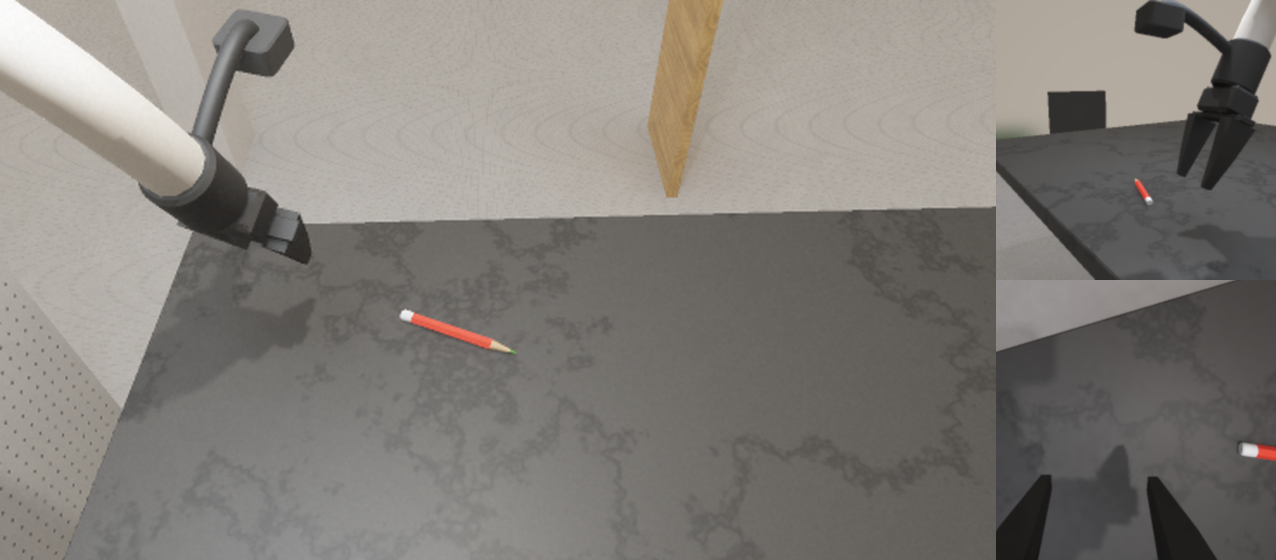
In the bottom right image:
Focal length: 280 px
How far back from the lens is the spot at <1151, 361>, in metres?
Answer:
approximately 0.226 m
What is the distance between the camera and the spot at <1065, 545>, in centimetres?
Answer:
approximately 23.0 cm
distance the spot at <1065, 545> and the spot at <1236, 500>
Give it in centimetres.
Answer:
approximately 13.4 cm
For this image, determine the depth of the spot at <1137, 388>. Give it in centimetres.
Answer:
approximately 22.6 cm
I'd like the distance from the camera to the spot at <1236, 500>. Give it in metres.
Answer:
approximately 0.236 m
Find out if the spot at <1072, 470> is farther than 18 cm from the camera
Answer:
yes
